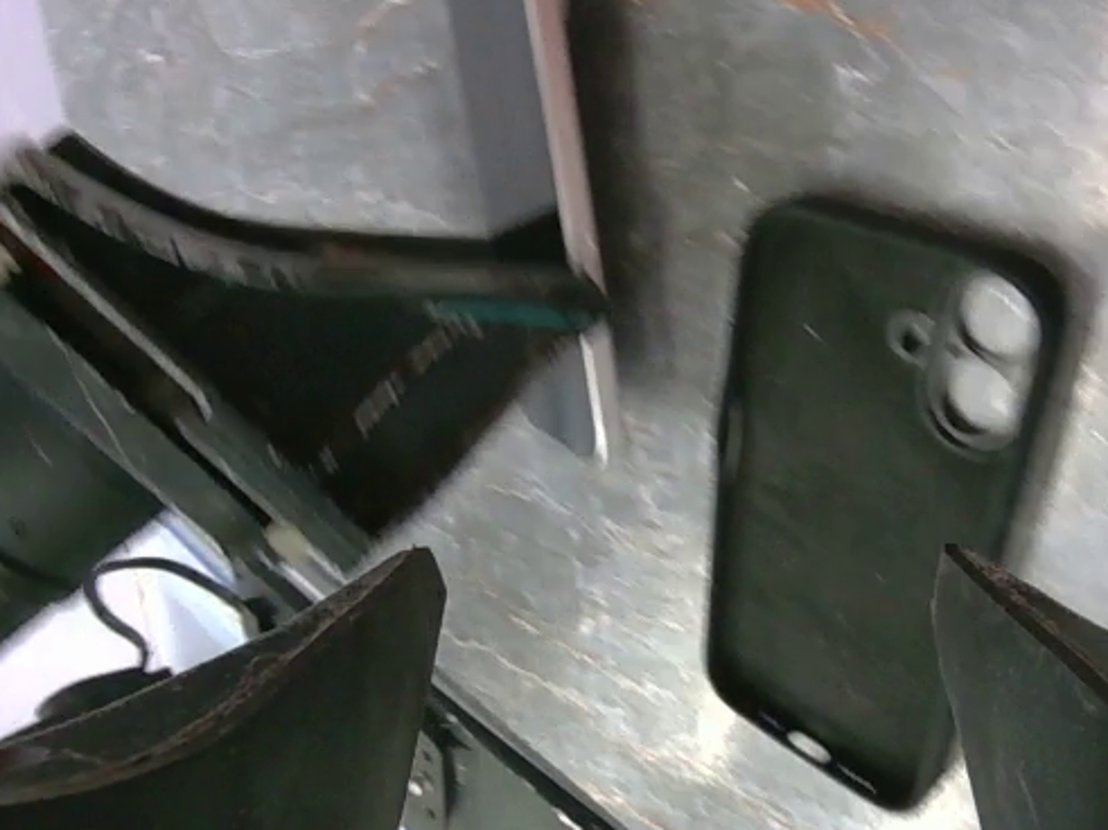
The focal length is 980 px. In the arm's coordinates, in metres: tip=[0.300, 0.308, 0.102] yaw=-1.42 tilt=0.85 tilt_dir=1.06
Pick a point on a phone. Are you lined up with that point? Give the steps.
Phone: at (897, 319)
Spot straight below the gripper: (966, 410)
Gap right in the image: about -0.017 m
Gap up in the image: about 0.018 m
Image right, in the arm's axes = (cos(yaw), sin(yaw)) = (cos(-1.42), sin(-1.42)) = (0.150, -0.989)
Image up, in the arm's axes = (-sin(yaw), cos(yaw)) = (0.989, 0.150)
Move = gap right * image right + gap up * image up = -0.017 * (0.150, -0.989) + 0.018 * (0.989, 0.150) = (0.015, 0.020) m
Target = tip + move = (0.300, 0.308) + (0.015, 0.020) = (0.315, 0.328) m
Length of the move = sqrt(0.015^2 + 0.020^2) = 0.025 m
Lined up (within 0.02 m)? 0.025 >= 0.02, so no
